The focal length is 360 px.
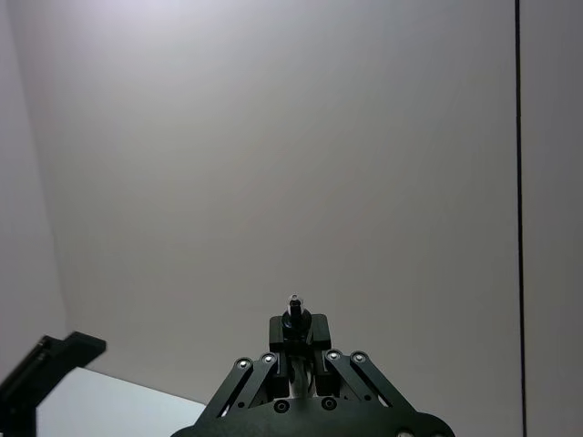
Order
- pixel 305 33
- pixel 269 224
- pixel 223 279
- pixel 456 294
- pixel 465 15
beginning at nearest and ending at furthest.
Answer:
pixel 465 15
pixel 456 294
pixel 305 33
pixel 269 224
pixel 223 279

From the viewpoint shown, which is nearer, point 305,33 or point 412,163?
point 412,163

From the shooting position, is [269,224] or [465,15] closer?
[465,15]

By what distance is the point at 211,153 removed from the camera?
0.590 metres

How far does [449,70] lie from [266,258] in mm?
365

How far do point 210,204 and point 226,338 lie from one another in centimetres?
24.6

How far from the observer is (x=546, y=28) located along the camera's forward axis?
0.364 metres

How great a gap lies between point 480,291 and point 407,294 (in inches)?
3.49

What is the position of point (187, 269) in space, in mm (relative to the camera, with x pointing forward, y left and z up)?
(662, 189, -94)

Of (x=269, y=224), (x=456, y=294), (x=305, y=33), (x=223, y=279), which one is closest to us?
(x=456, y=294)

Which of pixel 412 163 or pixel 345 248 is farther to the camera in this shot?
pixel 345 248

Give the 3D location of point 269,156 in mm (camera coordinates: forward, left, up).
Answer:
(546, 31, 95)

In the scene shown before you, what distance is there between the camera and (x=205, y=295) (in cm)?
65.3

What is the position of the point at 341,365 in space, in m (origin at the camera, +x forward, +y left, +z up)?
(0.142, -0.020, -0.058)

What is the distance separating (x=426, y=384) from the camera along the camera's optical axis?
490 mm

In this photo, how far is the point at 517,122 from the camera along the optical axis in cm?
39.4

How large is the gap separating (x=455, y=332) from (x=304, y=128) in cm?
34.0

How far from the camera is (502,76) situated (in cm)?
39.1

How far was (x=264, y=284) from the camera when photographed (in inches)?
23.27

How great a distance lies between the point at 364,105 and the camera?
47.2 cm

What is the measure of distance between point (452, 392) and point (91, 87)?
2.631 ft

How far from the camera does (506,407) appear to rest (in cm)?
44.5

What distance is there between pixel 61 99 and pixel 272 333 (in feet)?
2.639
